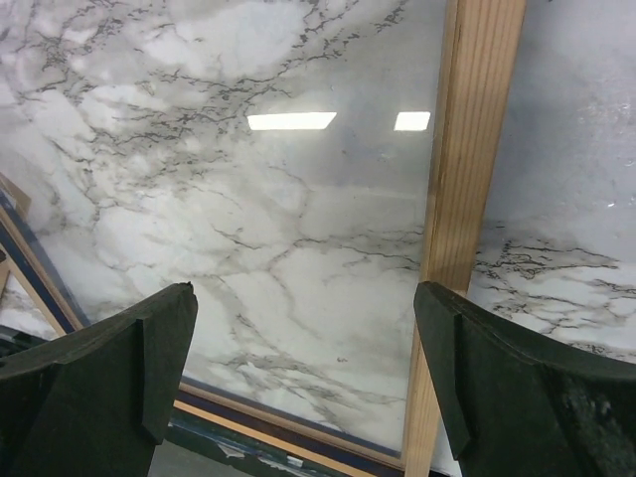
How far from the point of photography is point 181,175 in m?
0.20

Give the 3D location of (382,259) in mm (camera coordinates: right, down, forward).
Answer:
(29, 9, 185)

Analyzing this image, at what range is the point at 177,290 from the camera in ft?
0.43

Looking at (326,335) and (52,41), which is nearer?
(52,41)

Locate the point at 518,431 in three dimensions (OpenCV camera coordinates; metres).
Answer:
(0.038, 0.037, 0.074)

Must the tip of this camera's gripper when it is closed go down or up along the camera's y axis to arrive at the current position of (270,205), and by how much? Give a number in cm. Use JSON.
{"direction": "up", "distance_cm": 3.7}

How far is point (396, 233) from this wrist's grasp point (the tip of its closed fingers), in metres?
0.05

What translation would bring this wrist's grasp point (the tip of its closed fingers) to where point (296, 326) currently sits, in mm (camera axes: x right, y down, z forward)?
(-9, 33, 93)

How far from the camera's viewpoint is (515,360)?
7.5cm

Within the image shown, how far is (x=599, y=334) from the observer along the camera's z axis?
0.538ft

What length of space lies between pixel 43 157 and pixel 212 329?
156 millimetres

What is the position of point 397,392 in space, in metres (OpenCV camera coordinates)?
(0.048, 0.094, 0.243)

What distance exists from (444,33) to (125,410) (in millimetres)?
140

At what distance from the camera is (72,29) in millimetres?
175

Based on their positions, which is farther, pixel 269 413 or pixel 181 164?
pixel 269 413

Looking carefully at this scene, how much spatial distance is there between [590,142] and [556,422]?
0.10m

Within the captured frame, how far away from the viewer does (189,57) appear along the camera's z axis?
161 millimetres

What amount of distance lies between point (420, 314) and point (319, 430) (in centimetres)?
21.4

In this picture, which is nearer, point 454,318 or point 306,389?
point 454,318

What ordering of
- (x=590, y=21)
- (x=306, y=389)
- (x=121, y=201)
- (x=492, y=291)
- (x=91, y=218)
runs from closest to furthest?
(x=590, y=21)
(x=492, y=291)
(x=121, y=201)
(x=91, y=218)
(x=306, y=389)

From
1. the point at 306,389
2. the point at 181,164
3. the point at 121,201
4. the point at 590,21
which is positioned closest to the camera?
the point at 590,21

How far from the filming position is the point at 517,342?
0.281 ft

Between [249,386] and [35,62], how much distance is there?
25.5 centimetres

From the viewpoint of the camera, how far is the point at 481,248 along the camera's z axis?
0.16 meters

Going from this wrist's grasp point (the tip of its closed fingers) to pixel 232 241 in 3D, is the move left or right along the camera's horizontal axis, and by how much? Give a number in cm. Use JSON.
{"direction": "left", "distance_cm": 4.4}

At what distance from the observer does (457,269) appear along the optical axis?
148 mm

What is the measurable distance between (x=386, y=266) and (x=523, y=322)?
66 millimetres
